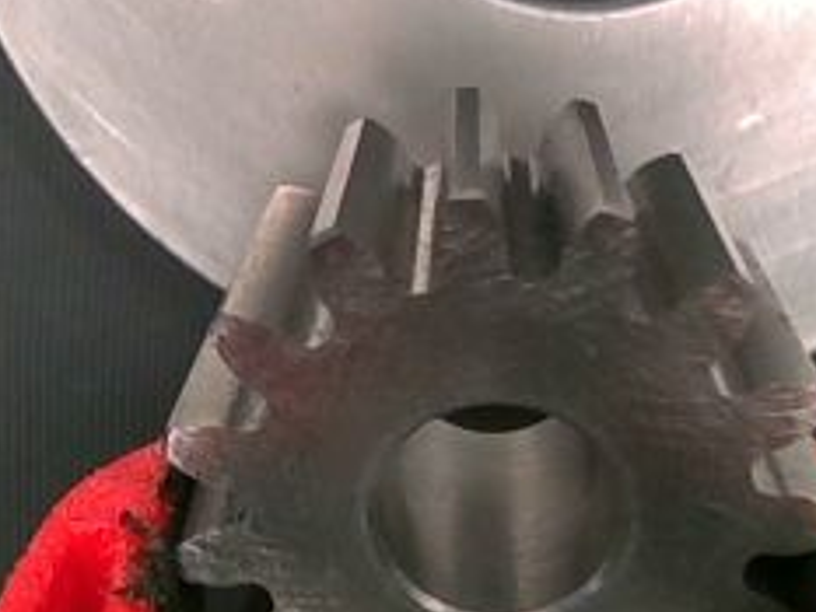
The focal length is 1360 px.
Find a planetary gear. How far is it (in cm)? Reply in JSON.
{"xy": [485, 389], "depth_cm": 7.9}
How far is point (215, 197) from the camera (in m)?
0.151
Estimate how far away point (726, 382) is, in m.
0.079
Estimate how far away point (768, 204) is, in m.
0.146
